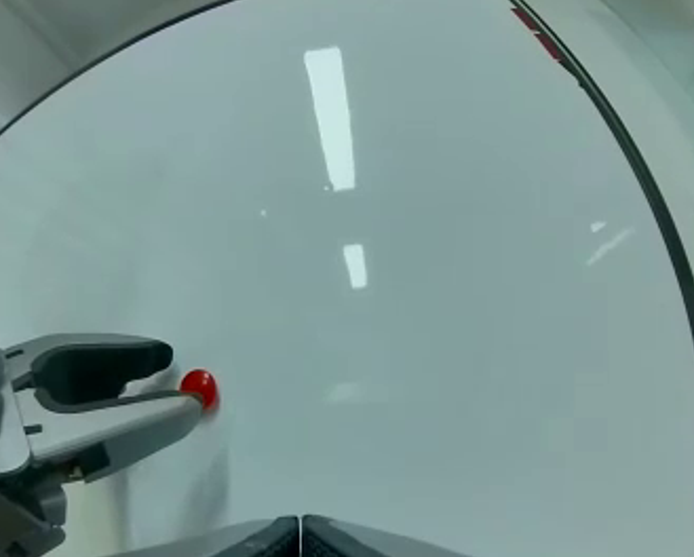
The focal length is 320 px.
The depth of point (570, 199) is 235 millimetres.
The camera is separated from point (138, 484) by 176 millimetres.
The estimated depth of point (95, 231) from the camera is 274 millimetres.
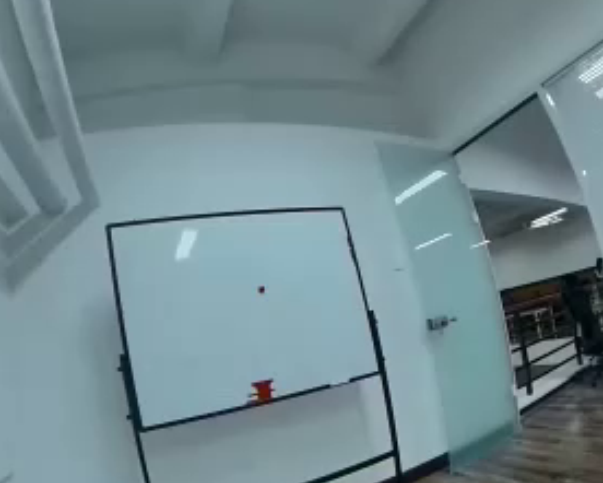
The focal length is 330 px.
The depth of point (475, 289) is 2413 millimetres.
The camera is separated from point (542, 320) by 3353 millimetres.
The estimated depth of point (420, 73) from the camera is 3017 millimetres.
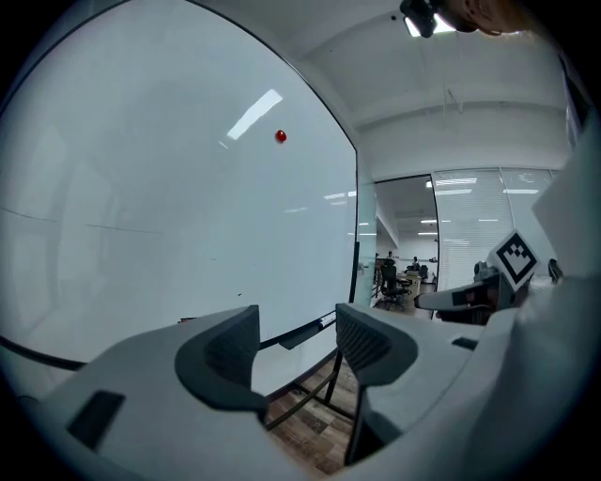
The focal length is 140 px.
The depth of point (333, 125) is 550 millimetres.
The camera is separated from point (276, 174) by 306 millimetres.
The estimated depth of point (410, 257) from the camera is 3516 millimetres.
